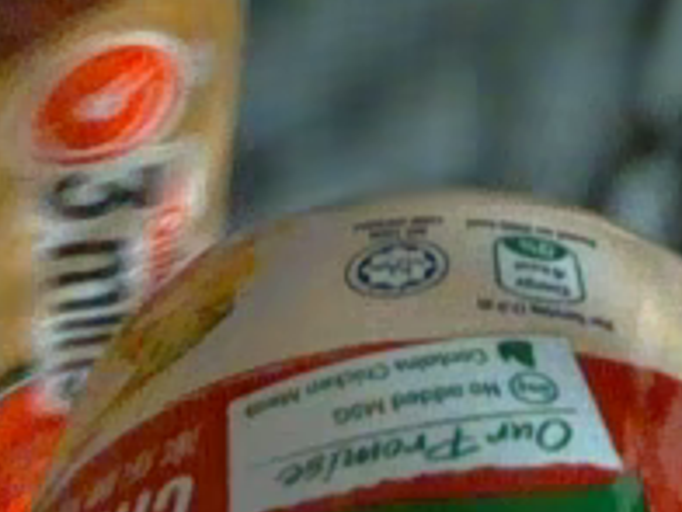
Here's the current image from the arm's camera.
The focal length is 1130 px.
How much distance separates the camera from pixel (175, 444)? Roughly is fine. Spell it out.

Eight centimetres.

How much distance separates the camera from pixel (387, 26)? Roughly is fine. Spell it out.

Nineteen centimetres.

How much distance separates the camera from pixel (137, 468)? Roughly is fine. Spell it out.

Eight centimetres.

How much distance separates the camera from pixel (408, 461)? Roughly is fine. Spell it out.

Seven centimetres.

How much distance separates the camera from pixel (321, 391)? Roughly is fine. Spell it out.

Seven centimetres.

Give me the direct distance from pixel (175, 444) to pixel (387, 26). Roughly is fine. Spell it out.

Thirteen centimetres.

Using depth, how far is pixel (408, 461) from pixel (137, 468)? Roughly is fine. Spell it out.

Two centimetres.

